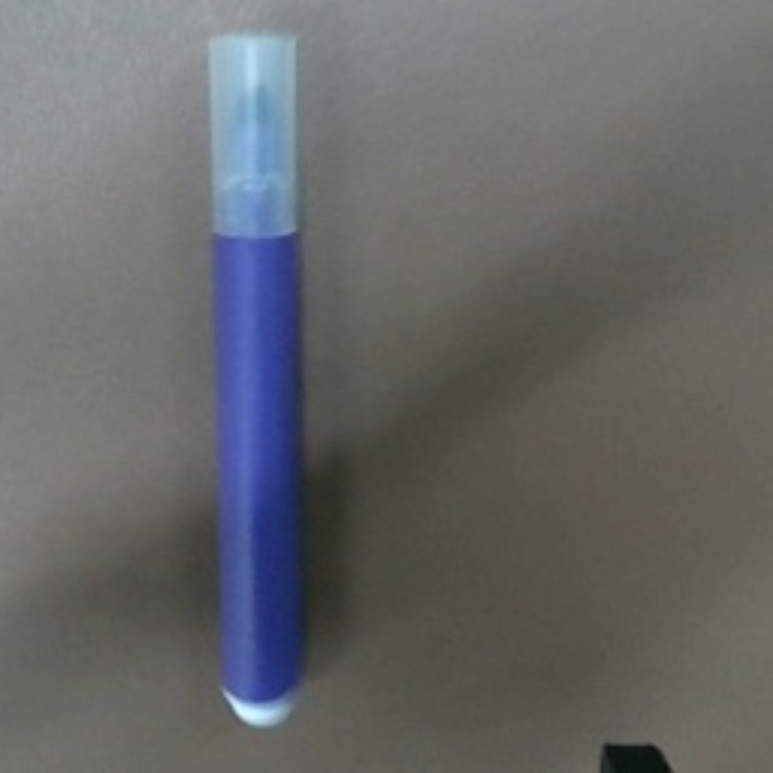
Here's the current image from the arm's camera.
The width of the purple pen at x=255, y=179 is 0.015 m.
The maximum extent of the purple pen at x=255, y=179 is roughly 0.135 m.
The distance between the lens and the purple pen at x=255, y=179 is 0.207 m.
